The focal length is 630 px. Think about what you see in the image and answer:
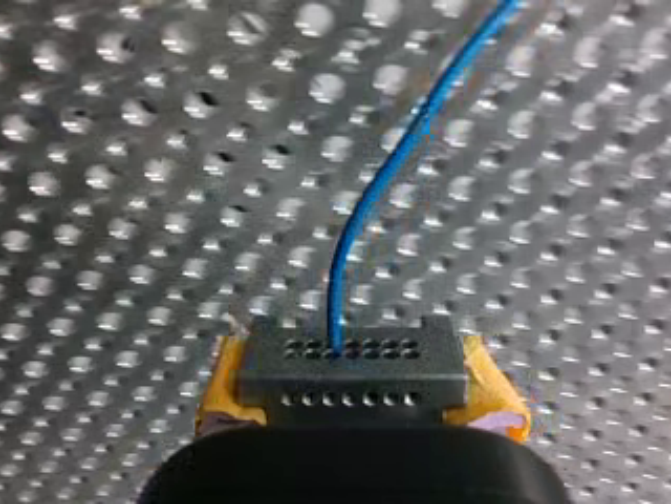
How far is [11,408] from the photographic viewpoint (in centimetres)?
27.9

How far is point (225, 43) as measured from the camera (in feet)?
0.62

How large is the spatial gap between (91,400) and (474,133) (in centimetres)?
19.5

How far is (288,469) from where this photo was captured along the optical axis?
77 mm

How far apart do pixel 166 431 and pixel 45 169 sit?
5.13 inches

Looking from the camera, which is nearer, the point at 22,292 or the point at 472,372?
the point at 472,372

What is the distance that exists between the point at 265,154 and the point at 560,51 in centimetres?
9.6

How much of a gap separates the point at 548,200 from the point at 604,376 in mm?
91

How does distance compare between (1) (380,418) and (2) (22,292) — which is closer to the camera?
(1) (380,418)

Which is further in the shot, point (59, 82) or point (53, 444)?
point (53, 444)

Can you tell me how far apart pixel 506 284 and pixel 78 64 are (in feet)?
0.54

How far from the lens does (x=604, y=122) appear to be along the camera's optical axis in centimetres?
20.2

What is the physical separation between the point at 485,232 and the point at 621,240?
0.05 metres

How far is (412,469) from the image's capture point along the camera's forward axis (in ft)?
0.25

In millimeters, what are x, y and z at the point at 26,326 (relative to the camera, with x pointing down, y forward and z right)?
(29, 250, -122)

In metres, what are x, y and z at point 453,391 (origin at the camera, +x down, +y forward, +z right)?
(0.025, 0.110, 0.021)

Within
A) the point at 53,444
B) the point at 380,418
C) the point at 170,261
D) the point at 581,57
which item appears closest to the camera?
the point at 380,418

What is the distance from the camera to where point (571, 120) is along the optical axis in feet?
0.66

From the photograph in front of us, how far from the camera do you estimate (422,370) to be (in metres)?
0.11

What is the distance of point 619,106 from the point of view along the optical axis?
199mm

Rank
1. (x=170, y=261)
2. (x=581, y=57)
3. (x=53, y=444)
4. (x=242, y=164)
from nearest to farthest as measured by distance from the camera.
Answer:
(x=581, y=57) → (x=242, y=164) → (x=170, y=261) → (x=53, y=444)

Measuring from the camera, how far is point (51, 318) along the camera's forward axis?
0.814 feet

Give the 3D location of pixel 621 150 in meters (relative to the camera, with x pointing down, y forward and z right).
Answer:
(-0.033, 0.207, 0.093)
